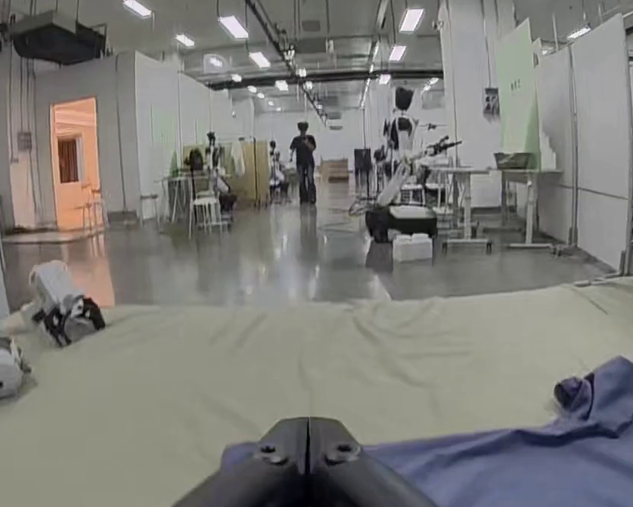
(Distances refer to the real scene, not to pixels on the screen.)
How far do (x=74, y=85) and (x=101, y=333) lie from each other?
7.356 m

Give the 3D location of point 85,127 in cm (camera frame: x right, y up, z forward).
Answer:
(-405.3, 218.8, 661.7)

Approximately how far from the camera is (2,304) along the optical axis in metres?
2.269

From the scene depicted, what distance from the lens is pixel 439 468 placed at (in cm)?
45.6

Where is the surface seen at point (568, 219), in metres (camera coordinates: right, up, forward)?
(2.246, 0.287, 3.405)

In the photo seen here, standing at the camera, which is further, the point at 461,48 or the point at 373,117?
the point at 373,117

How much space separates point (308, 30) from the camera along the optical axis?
7431 mm

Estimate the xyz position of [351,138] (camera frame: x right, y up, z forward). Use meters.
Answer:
(0.592, 1.941, 7.042)

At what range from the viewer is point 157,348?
0.839 meters

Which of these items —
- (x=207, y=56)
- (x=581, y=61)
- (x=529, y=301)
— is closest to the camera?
(x=529, y=301)

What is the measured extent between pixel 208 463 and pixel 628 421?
1.813 feet

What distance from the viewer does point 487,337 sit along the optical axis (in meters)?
0.816

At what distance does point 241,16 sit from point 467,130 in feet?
14.638

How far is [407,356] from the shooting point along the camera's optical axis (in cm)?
76.7

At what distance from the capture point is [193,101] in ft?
23.958

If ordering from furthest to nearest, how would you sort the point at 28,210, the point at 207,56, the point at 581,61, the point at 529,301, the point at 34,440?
the point at 207,56 > the point at 28,210 > the point at 581,61 > the point at 529,301 > the point at 34,440

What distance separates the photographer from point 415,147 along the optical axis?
4260mm

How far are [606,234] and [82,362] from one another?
324.7cm

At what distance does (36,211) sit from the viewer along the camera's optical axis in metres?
6.562

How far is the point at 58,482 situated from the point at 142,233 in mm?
5701

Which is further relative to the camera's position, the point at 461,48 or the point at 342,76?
the point at 342,76

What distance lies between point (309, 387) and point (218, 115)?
7.389m

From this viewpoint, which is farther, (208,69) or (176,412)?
(208,69)
